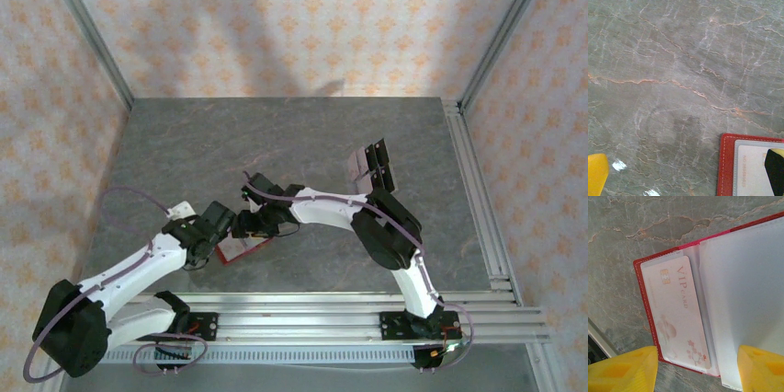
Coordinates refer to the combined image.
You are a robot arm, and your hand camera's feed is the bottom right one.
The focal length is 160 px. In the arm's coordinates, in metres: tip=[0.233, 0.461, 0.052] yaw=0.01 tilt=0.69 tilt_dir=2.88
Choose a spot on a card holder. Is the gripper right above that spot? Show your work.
Card holder: pixel (757, 273)
Spot straight below the gripper: (717, 336)
Offset right in the image ≈ 0.022 m
Offset up in the image ≈ 0.046 m
Image right, in the arm's axes = (cos(yaw), sin(yaw)) = (cos(0.01), sin(0.01)) = (1.000, 0.010)
Image up, in the arm's axes = (-sin(yaw), cos(yaw)) = (-0.010, 1.000)
Move = offset right · image right + offset up · image up = 0.022 · (1.000, 0.010) + 0.046 · (-0.010, 1.000) = (0.022, 0.046) m
Goal = tip + move = (0.233, 0.461) + (0.022, 0.046) = (0.255, 0.507) m
Length of the move = √(0.022² + 0.046²) = 0.051 m
Lined up (within 0.02 m)? 0.051 ≥ 0.02, so no
